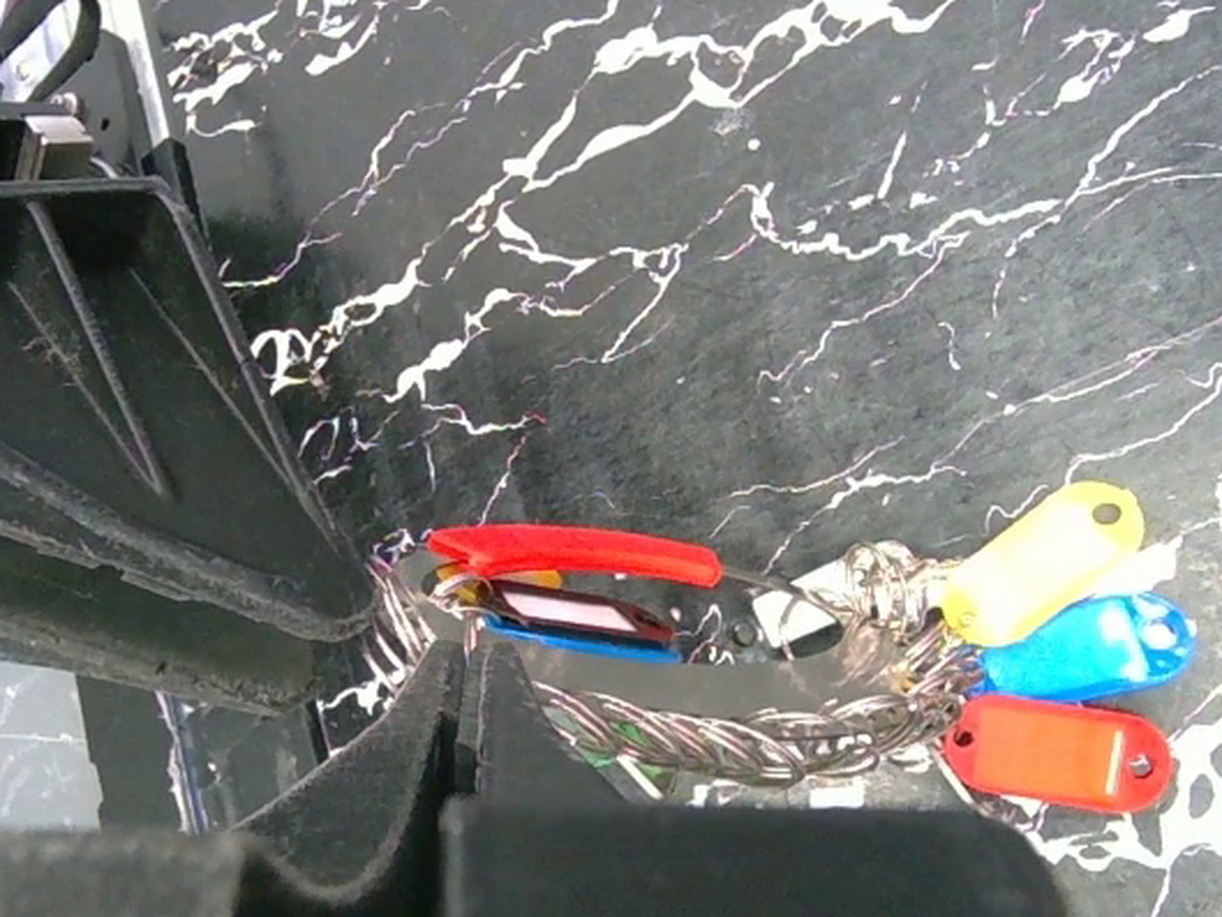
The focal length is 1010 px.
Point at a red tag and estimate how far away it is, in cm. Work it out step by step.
Location: (1068, 754)
Opposite edges: (1050, 803), (1066, 705)
Size in the image = sqrt((1066 - 1050)**2 + (803 - 705)**2) = 99 px
Actual size ~ 2.2 cm
Depth = focal length * actual size / size in the image = 1010 * 2.2 / 99 = 22.4 cm
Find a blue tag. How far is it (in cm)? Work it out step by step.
Location: (1114, 643)
Opposite edges: (1074, 604), (1093, 699)
Size in the image = sqrt((1093 - 1074)**2 + (699 - 604)**2) = 97 px
Actual size ~ 2.1 cm
Depth = focal length * actual size / size in the image = 1010 * 2.1 / 97 = 21.9 cm
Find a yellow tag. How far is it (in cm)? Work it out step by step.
Location: (1068, 543)
Opposite edges: (954, 632), (1132, 496)
Size in the image = sqrt((1132 - 954)**2 + (632 - 496)**2) = 224 px
Actual size ~ 5.0 cm
Depth = focal length * actual size / size in the image = 1010 * 5.0 / 224 = 22.5 cm
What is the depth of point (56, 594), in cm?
16.1
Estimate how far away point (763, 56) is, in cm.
28.7
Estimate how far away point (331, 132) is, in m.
0.38
